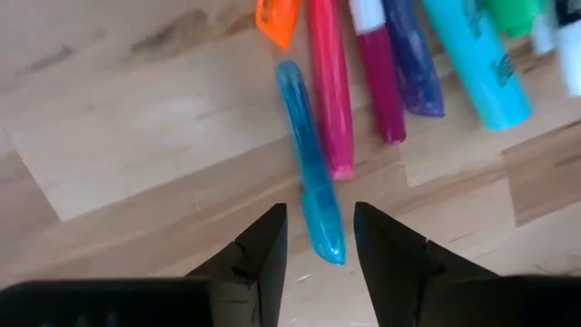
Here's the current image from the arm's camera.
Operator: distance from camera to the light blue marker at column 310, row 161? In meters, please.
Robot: 0.122
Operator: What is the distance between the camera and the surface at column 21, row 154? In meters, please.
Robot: 0.111
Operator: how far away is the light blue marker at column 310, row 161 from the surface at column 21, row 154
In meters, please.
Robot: 0.111
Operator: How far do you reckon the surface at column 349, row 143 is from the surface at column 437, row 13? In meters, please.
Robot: 0.060
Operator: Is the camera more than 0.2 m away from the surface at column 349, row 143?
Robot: No
